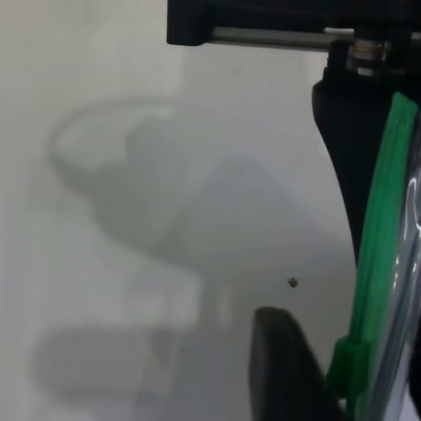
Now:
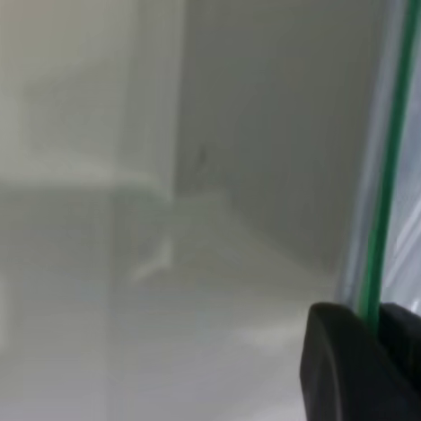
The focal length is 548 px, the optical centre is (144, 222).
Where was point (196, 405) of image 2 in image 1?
out of view
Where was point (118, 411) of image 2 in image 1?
out of view
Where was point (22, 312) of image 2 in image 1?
out of view
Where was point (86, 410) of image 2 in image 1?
out of view
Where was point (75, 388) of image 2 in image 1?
out of view
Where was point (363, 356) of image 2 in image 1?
on the gripper
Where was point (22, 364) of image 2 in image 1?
out of view
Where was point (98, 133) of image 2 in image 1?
out of view
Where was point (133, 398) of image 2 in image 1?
out of view
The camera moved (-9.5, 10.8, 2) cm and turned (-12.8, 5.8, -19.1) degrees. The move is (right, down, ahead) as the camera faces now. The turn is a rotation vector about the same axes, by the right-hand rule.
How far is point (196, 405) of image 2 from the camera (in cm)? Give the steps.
In image 1: out of view, so can't triangulate
Depth by eye: about 22.2 cm
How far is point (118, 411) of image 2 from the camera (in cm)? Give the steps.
In image 1: out of view, so can't triangulate
Depth by eye: about 21.9 cm
